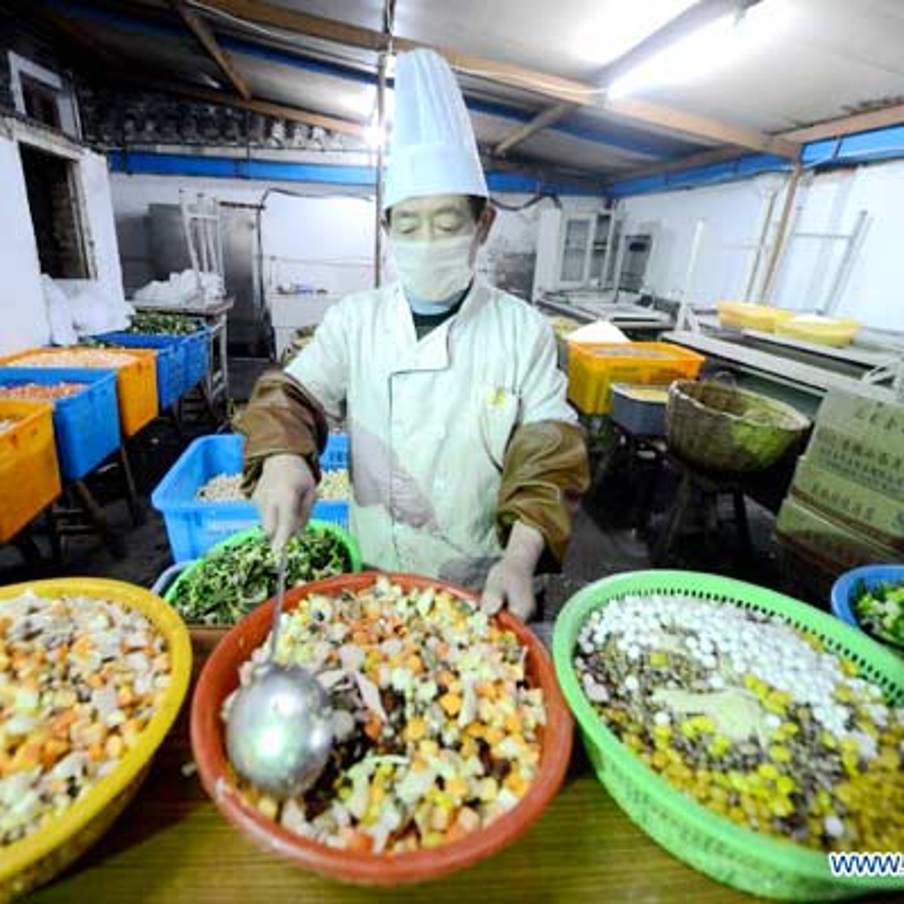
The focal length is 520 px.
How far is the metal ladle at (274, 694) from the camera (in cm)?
80.2
